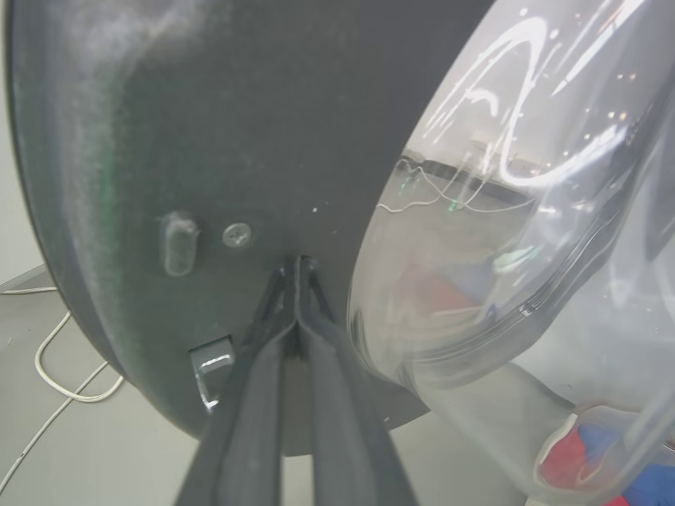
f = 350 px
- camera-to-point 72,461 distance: 50 centimeters
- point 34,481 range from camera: 48 centimeters
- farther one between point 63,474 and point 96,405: point 96,405
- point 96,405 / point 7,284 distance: 45 centimeters
